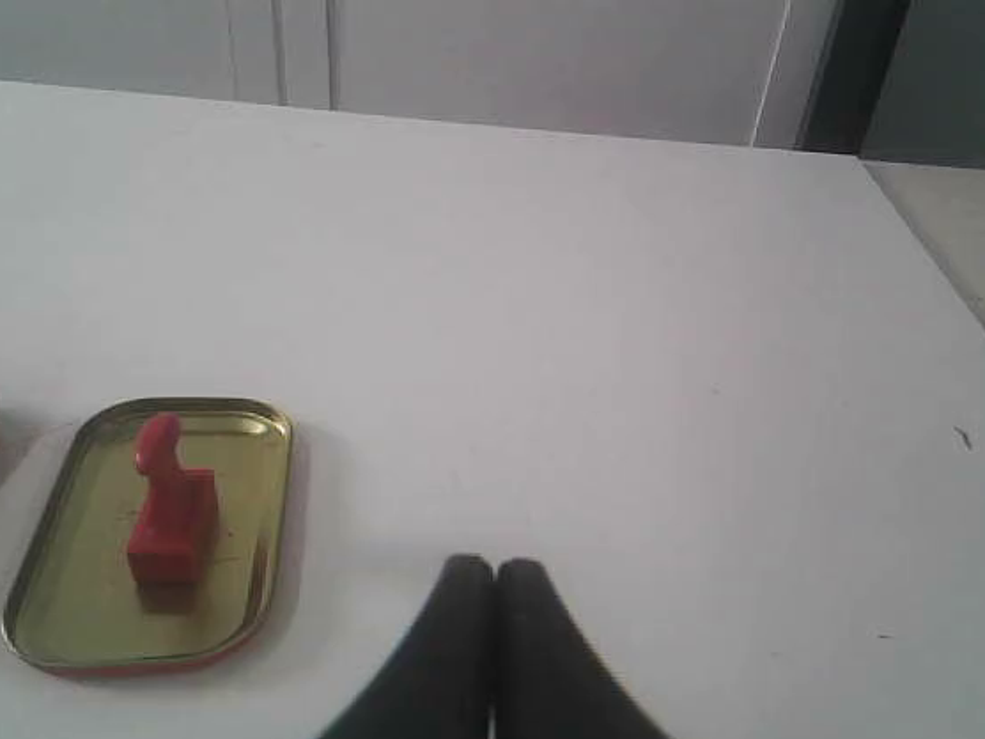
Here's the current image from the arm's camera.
Input: Should someone behind the camera, looking the same way, grab the red stamp with their right or left hand to avoid reaching across their body?
Output: left
Input: In a 1x2 grid whose cells are indexed by decreasing x, which cell contains the gold lid, column 1 or column 0?
Output: column 1
Input: Would turning the camera to the right make the gold lid drift toward the edge of the frame?
Output: yes
